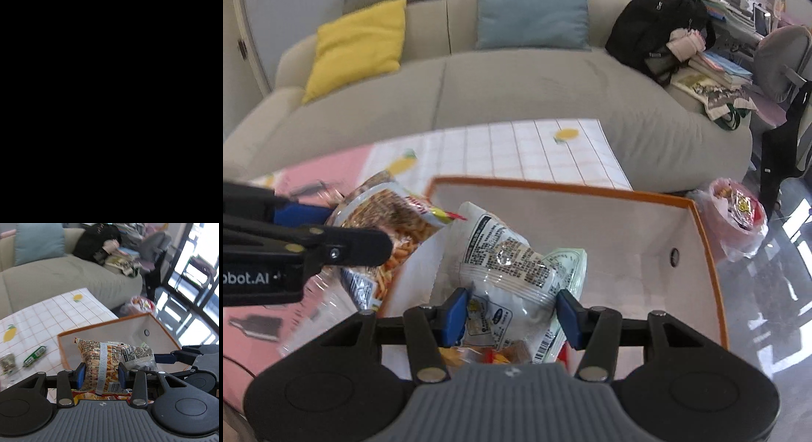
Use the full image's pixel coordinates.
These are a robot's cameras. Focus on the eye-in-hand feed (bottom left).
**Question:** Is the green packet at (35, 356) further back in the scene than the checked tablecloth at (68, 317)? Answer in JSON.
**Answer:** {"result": false}

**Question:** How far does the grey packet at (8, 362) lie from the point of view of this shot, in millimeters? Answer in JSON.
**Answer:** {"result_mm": 251}

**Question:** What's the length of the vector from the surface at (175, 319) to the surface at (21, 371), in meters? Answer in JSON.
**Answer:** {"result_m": 2.099}

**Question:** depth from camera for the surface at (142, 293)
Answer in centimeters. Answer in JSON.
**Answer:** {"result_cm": 133.3}

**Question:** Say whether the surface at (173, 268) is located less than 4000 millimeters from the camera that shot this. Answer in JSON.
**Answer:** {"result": true}

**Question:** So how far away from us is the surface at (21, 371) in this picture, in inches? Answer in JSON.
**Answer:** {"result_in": 10.9}

